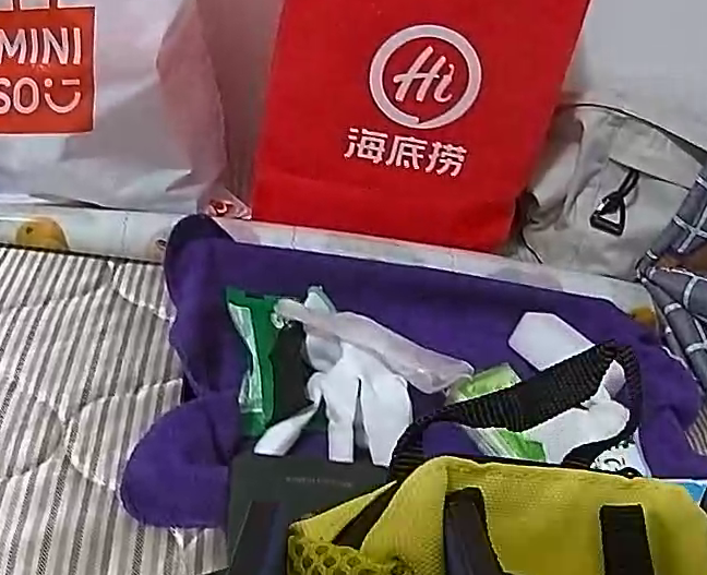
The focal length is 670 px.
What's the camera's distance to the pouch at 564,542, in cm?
12.7 cm.

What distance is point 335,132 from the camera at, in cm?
51.5 cm.

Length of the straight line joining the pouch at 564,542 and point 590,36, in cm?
59.7 cm.

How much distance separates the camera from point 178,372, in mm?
410 mm.

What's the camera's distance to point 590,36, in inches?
23.8 in.

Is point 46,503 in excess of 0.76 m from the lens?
Nope.

